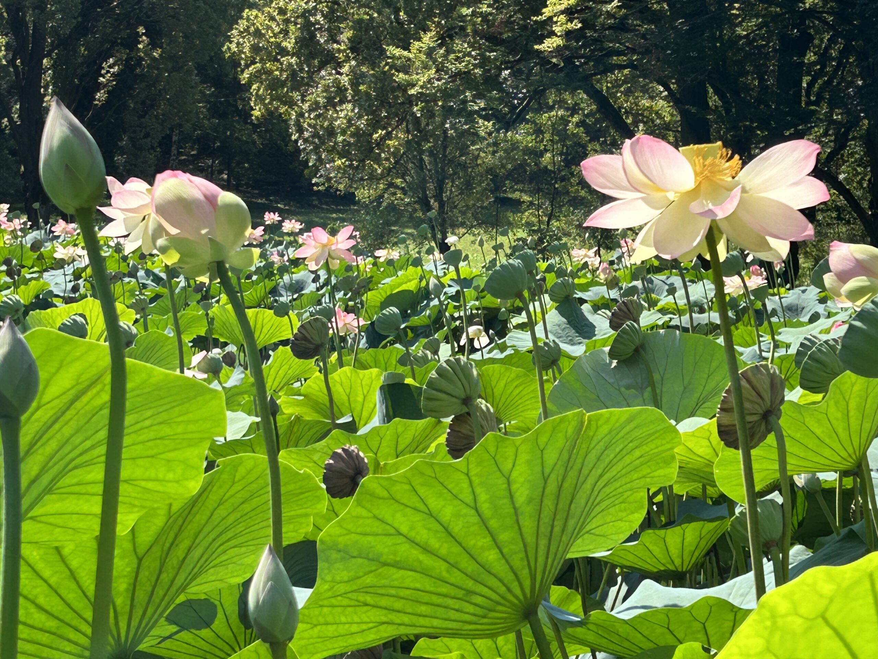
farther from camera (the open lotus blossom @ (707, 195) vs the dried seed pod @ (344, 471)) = the dried seed pod
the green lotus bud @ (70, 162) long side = 0.1 metres
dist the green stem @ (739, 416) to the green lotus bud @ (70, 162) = 0.7 metres
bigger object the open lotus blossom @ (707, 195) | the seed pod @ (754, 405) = the open lotus blossom
